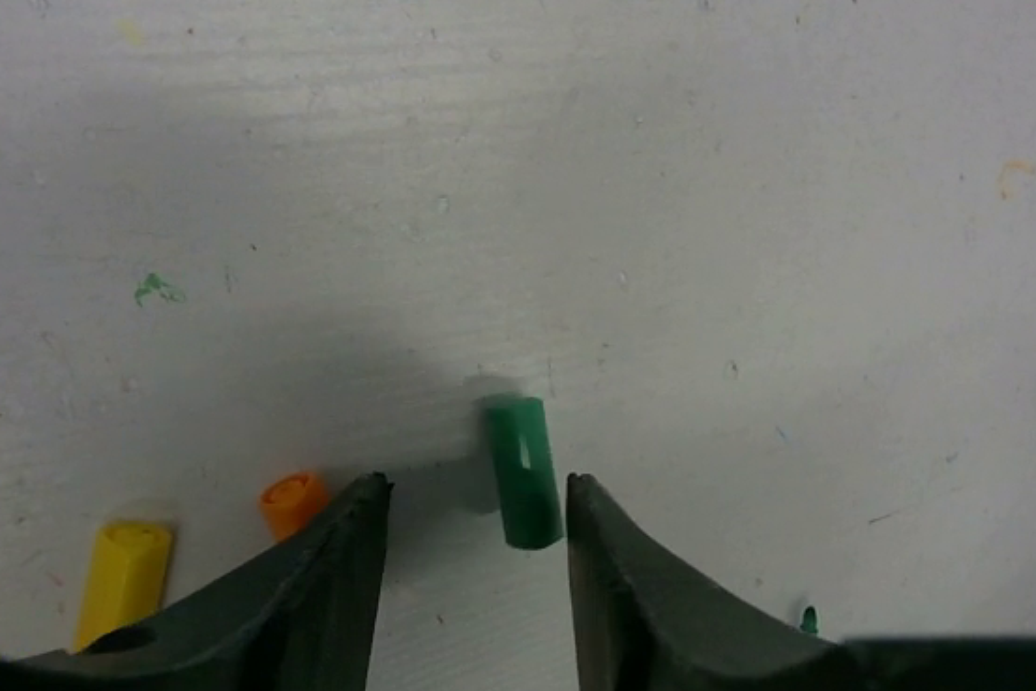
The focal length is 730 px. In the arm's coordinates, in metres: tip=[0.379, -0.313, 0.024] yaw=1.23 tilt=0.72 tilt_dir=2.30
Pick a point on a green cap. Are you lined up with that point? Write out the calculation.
Green cap: at (519, 474)
Where the gripper would land if it went straight down: (467, 470)
Gap right in the image ≈ 0.009 m
Gap up in the image ≈ 0.000 m
Image right, in the arm's axes = (cos(yaw), sin(yaw)) = (cos(1.23), sin(1.23)) = (0.334, 0.942)
Image up, in the arm's axes = (-sin(yaw), cos(yaw)) = (-0.942, 0.334)
Move = gap right * image right + gap up * image up = 0.009 * (0.334, 0.942) + 0.000 * (-0.942, 0.334) = (0.003, 0.008) m
Target = tip + move = (0.379, -0.313) + (0.003, 0.008) = (0.382, -0.305) m
Length of the move = sqrt(0.003^2 + 0.008^2) = 0.009 m
Lined up (within 0.02 m)? 0.009 < 0.02, so yes
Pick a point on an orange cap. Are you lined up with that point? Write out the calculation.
Orange cap: at (293, 502)
Where the gripper would land if it went straight down: (467, 470)
Gap right in the image ≈ -0.037 m
Gap up in the image ≈ 0.001 m
Image right, in the arm's axes = (cos(yaw), sin(yaw)) = (cos(1.23), sin(1.23)) = (0.334, 0.942)
Image up, in the arm's axes = (-sin(yaw), cos(yaw)) = (-0.942, 0.334)
Move = gap right * image right + gap up * image up = -0.037 * (0.334, 0.942) + 0.001 * (-0.942, 0.334) = (-0.013, -0.035) m
Target = tip + move = (0.379, -0.313) + (-0.013, -0.035) = (0.366, -0.348) m
Length of the move = sqrt((-0.013)^2 + (-0.035)^2) = 0.037 m
Lined up (within 0.02 m)? 0.037 >= 0.02, so no
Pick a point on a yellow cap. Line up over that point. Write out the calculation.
Yellow cap: at (126, 570)
Where the gripper would land if it went straight down: (467, 470)
Gap right in the image ≈ -0.067 m
Gap up in the image ≈ -0.007 m
Image right, in the arm's axes = (cos(yaw), sin(yaw)) = (cos(1.23), sin(1.23)) = (0.334, 0.942)
Image up, in the arm's axes = (-sin(yaw), cos(yaw)) = (-0.942, 0.334)
Move = gap right * image right + gap up * image up = -0.067 * (0.334, 0.942) + (-0.007) * (-0.942, 0.334) = (-0.016, -0.065) m
Target = tip + move = (0.379, -0.313) + (-0.016, -0.065) = (0.363, -0.378) m
Length of the move = sqrt((-0.016)^2 + (-0.065)^2) = 0.067 m
Already lined up (within 0.02 m)? 0.067 >= 0.02, so no
